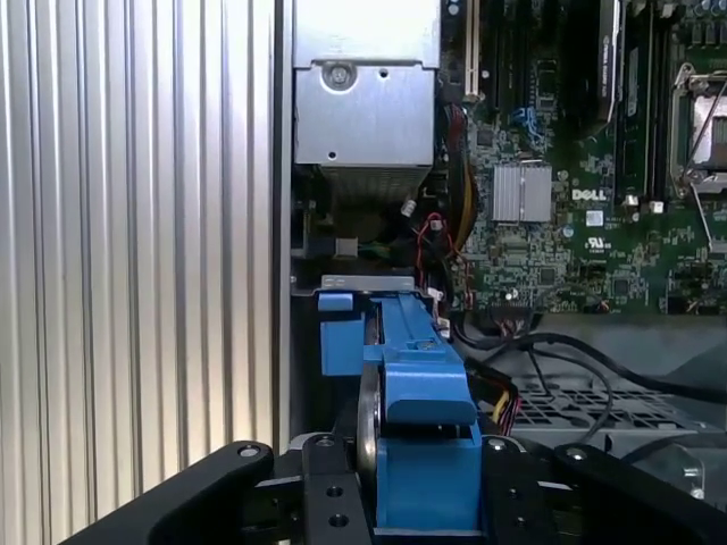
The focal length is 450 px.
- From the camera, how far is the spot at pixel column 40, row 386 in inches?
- 14.7 inches
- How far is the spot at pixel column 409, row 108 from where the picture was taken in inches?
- 7.9 inches
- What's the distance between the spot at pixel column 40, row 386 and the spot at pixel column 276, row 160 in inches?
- 12.7 inches
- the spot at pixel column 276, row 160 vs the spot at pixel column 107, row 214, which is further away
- the spot at pixel column 107, row 214
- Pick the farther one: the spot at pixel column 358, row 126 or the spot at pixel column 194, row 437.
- the spot at pixel column 194, row 437
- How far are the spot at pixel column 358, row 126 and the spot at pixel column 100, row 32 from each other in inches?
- 11.7 inches
